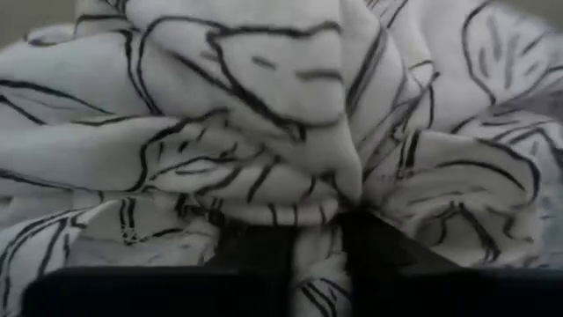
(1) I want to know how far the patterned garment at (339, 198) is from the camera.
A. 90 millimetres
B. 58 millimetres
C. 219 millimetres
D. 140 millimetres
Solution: A. 90 millimetres
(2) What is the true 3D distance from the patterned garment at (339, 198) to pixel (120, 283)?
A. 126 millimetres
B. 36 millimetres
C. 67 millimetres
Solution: C. 67 millimetres
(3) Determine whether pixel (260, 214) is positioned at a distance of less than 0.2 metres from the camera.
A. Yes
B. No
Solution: A. Yes
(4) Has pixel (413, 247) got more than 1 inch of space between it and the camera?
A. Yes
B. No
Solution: A. Yes
